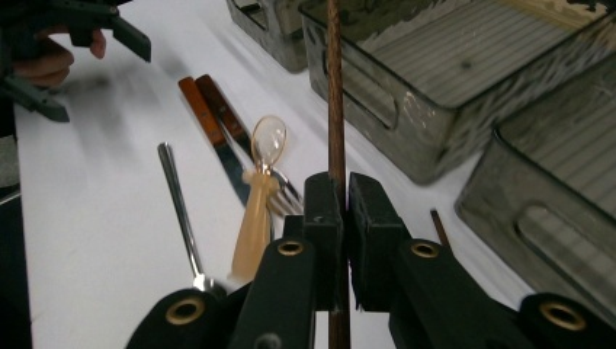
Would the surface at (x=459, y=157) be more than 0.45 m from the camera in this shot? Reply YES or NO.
NO
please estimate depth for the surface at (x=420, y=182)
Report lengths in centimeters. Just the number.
22.4
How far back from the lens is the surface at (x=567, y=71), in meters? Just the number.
0.220
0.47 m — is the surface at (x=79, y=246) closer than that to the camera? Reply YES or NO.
YES
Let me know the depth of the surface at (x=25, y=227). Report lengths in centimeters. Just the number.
25.0
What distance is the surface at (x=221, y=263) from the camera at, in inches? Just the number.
8.3
